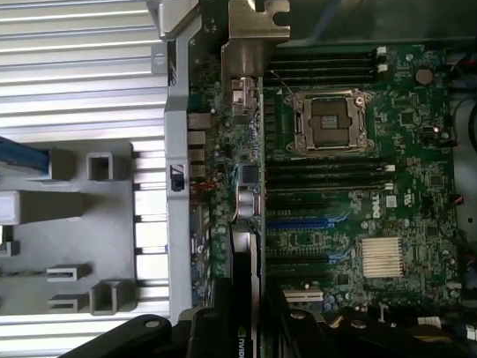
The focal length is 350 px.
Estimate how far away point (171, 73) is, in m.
0.28
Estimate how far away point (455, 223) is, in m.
0.40
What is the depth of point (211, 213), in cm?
40.3
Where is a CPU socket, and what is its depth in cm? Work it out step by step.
Position in the image: (330, 125)
Endpoints: (294, 122), (364, 122)
Apparent span = 364 - 294 = 70 px
Physical span ~ 8.0 cm
Distance = focal length * physical span / apparent span = 350 * 8.0 / 70 = 40.0 cm
